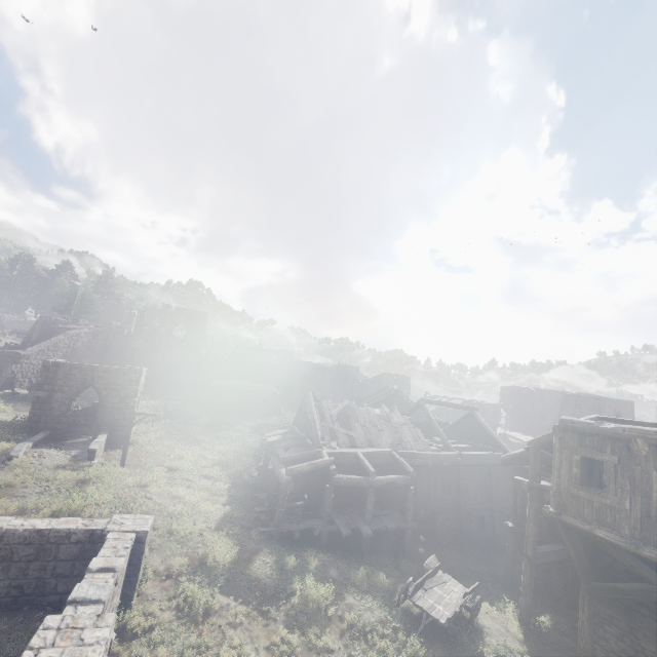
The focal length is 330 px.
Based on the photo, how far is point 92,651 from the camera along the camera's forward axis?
616cm

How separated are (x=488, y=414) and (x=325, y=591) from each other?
45.4 metres

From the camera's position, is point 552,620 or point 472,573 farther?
point 472,573

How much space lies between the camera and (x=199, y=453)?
2625 centimetres

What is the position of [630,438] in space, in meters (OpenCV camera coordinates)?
(8.73, 3.19, 9.48)

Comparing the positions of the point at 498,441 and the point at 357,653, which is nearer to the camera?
the point at 357,653

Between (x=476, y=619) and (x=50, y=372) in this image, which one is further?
(x=50, y=372)

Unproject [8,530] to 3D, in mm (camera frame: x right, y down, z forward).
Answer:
(-9445, 5958, 9703)

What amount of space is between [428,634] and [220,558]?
320 inches

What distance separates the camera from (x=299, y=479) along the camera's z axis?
21875 millimetres

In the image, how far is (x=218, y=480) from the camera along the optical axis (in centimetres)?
2197

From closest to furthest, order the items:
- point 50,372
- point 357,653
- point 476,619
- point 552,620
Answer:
1. point 357,653
2. point 476,619
3. point 552,620
4. point 50,372

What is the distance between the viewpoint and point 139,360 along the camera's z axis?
4278 cm

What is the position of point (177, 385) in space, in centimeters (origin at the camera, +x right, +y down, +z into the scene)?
(-2050, 771, 4447)

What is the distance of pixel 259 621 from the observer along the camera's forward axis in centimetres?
1091

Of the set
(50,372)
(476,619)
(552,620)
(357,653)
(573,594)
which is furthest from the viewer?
(50,372)

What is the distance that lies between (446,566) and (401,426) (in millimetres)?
8272

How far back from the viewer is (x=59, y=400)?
74.0 feet

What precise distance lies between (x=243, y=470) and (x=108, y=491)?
1018cm

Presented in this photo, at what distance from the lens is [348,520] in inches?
677

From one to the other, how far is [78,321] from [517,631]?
5084cm

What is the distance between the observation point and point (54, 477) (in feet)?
52.8

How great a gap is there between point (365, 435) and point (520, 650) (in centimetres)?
1162
